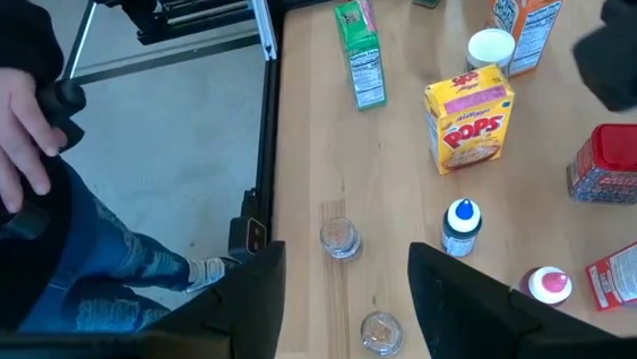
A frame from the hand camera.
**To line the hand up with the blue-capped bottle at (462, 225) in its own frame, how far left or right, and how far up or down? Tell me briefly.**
Shift 4.7 inches right and 3.3 inches down.

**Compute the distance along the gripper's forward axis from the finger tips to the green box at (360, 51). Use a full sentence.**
In the gripper's forward direction, the gap from the tips to the green box at (360, 51) measures 13.9 inches.

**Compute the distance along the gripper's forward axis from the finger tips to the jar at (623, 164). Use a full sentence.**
In the gripper's forward direction, the gap from the tips to the jar at (623, 164) measures 8.5 inches.

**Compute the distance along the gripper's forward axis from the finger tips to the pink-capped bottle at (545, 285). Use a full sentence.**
In the gripper's forward direction, the gap from the tips to the pink-capped bottle at (545, 285) measures 5.8 inches.

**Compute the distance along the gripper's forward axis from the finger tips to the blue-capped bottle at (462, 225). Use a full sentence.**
In the gripper's forward direction, the gap from the tips to the blue-capped bottle at (462, 225) measures 7.8 inches.

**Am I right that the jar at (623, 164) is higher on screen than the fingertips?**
Yes.

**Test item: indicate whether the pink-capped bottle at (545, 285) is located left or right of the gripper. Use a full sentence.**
In the photo, the pink-capped bottle at (545, 285) is found to the right of the gripper.

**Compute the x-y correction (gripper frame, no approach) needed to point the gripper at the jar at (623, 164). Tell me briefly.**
The gripper should go 10.3 inches right and 1.2 inches down.

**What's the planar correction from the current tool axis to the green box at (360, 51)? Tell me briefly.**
Move 1.5 inches right and 2.5 inches up.

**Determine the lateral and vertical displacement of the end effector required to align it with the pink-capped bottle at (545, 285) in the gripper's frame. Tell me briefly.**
It's 6.7 inches right and 4.4 inches down.

